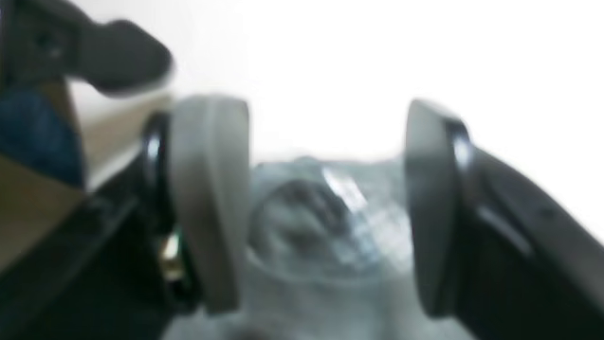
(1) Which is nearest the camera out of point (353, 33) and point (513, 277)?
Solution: point (513, 277)
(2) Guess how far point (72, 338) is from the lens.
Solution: 7.0 cm
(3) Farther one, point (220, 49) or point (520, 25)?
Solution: point (220, 49)
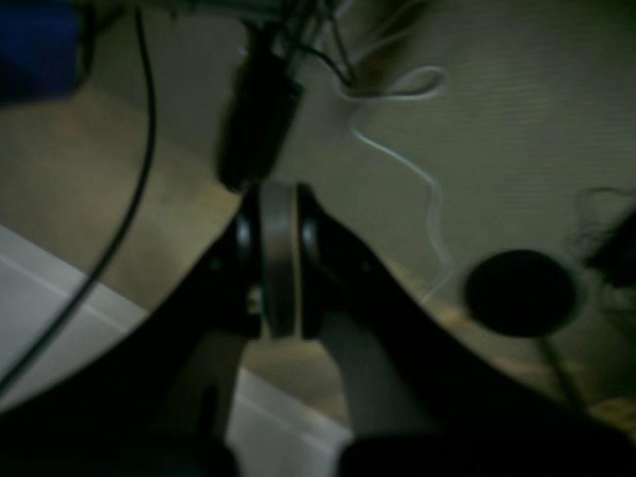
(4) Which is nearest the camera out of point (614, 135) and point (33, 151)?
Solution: point (614, 135)
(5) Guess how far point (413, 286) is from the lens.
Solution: 86.9 cm
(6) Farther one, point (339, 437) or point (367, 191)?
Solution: point (339, 437)
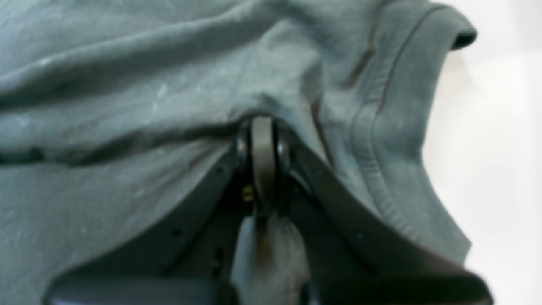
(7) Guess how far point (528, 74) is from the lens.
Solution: 12.8 cm
